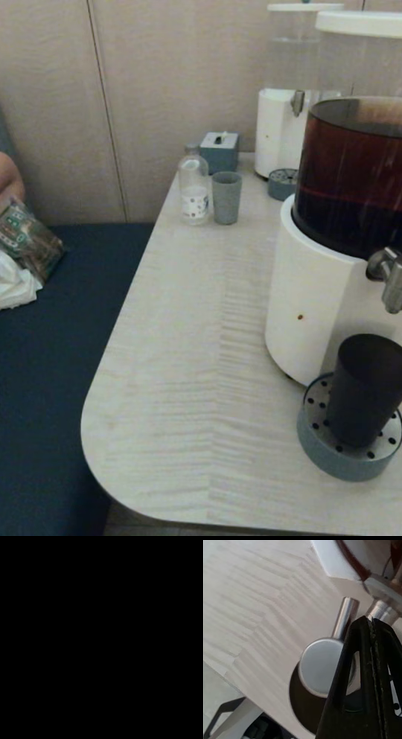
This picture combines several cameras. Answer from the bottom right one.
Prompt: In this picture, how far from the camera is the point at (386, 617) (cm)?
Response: 13.3

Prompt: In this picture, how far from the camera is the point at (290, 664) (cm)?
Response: 41.6

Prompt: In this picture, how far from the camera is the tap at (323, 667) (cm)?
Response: 12.4

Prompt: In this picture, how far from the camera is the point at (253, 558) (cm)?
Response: 45.5

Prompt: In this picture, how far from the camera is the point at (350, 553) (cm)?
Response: 15.6

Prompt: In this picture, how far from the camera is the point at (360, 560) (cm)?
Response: 14.5

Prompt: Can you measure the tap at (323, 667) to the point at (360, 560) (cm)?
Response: 6.0

